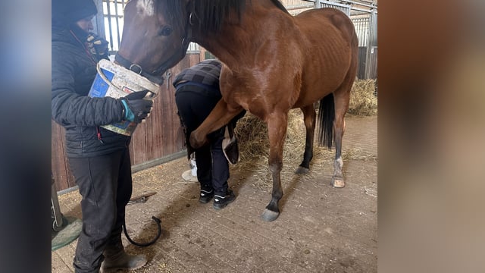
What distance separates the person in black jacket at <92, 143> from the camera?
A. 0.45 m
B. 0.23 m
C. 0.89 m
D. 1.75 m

D. 1.75 m

